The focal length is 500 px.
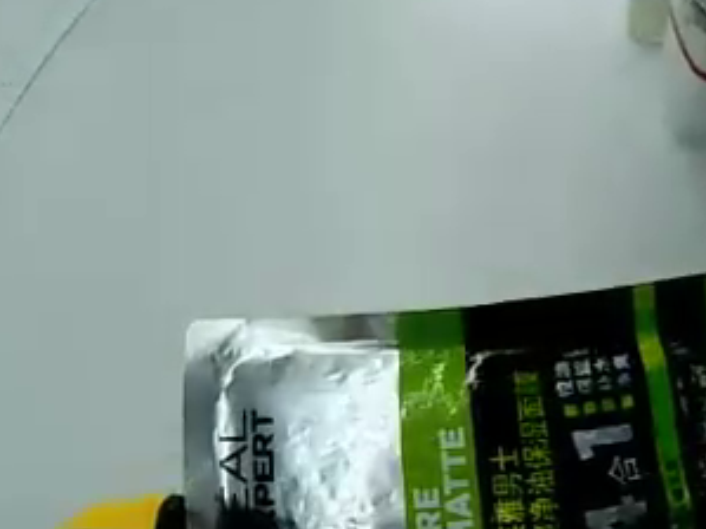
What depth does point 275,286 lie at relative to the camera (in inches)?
5.92

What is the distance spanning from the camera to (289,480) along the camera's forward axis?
9.5cm

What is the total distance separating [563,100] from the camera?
0.153 m

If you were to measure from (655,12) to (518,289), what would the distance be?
121 mm

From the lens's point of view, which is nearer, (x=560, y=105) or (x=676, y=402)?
(x=676, y=402)

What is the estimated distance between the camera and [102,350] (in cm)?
15.9

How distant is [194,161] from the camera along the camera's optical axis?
0.599 ft

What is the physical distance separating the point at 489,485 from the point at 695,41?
125 mm

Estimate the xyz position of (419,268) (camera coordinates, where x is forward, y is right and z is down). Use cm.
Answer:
(14.0, 1.9, 0.1)

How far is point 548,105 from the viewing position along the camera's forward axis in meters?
0.153

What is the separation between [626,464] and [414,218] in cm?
9.2

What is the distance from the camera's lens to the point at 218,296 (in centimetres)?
15.5

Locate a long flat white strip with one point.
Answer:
(38, 53)

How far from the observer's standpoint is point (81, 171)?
20.3cm

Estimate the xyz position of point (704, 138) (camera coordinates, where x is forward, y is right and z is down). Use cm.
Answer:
(12.8, 11.1, -4.2)

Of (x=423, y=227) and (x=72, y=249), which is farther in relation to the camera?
(x=72, y=249)

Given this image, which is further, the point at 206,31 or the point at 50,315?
the point at 206,31

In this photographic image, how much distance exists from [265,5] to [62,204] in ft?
0.429

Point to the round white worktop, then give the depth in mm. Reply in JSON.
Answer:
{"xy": [298, 100], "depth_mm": 182}
